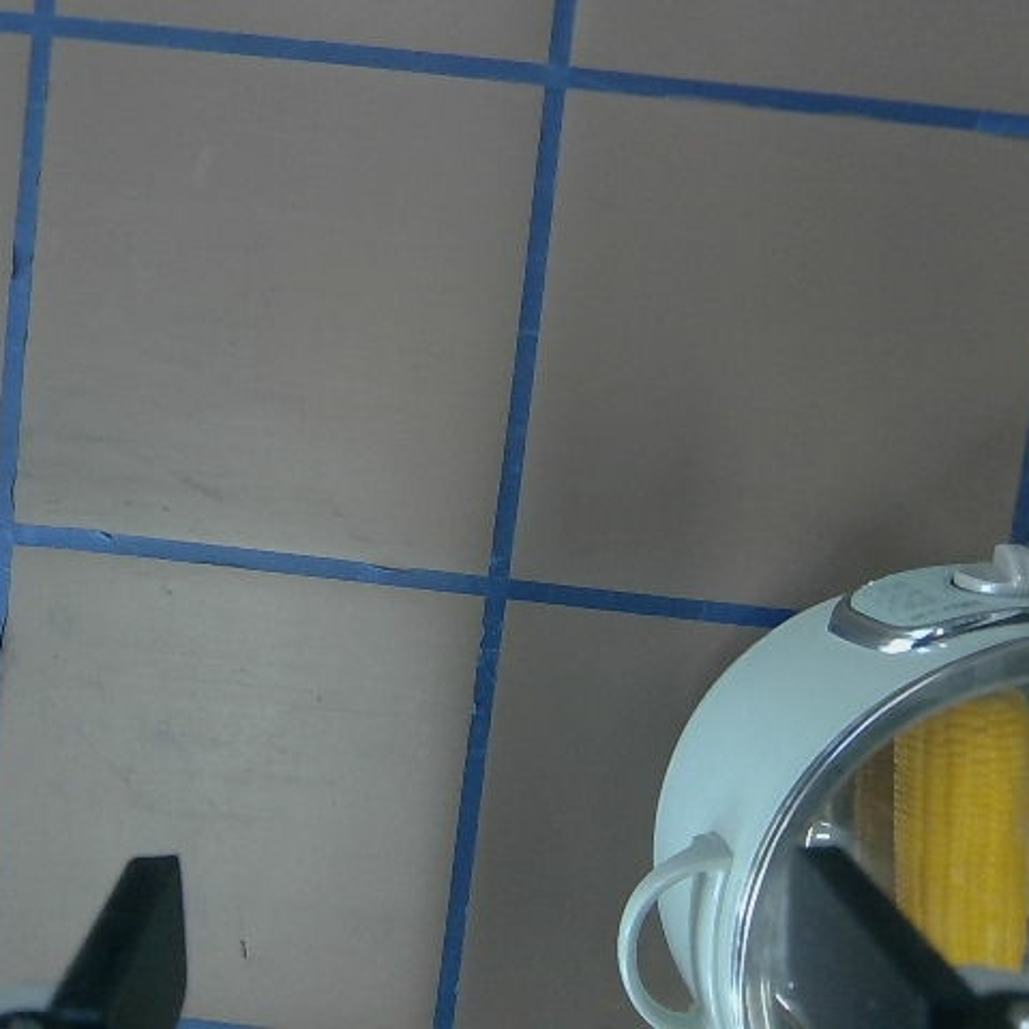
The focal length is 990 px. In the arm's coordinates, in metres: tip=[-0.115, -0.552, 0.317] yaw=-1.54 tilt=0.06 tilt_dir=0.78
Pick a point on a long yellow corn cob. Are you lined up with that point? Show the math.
Long yellow corn cob: at (963, 762)
Where the gripper would land: (452, 595)
Offset right in the picture ≈ 0.196 m
Offset up in the picture ≈ -0.053 m
Picture right, in the arm's axes = (cos(yaw), sin(yaw)) = (cos(-1.54), sin(-1.54)) = (0.031, -1.000)
Picture up, in the arm's axes = (-sin(yaw), cos(yaw)) = (1.000, 0.031)
Move = offset right * picture right + offset up * picture up = 0.196 * (0.031, -1.000) + (-0.053) * (1.000, 0.031) = (-0.047, -0.198) m
New position = tip + move = (-0.115, -0.552) + (-0.047, -0.198) = (-0.162, -0.750) m
Length of the move = sqrt((-0.047)^2 + (-0.198)^2) = 0.204 m
Lined up (within 0.02 m)? 0.204 >= 0.02, so no
